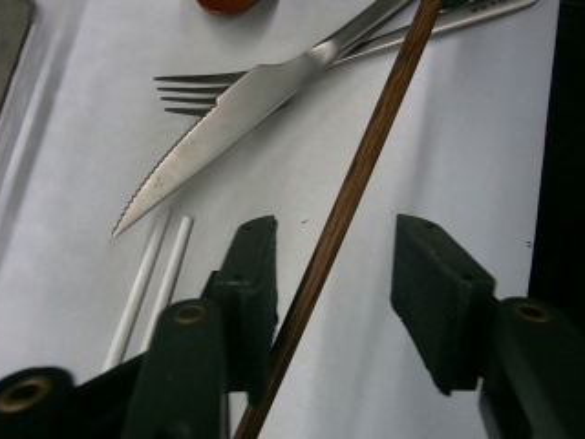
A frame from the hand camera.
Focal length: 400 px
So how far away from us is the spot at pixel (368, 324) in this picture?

About 6.8 inches from the camera.

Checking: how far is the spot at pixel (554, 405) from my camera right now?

About 1.9 inches from the camera.

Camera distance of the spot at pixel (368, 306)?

Somewhere near 6.9 inches.

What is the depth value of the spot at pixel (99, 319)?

About 7.1 inches from the camera.

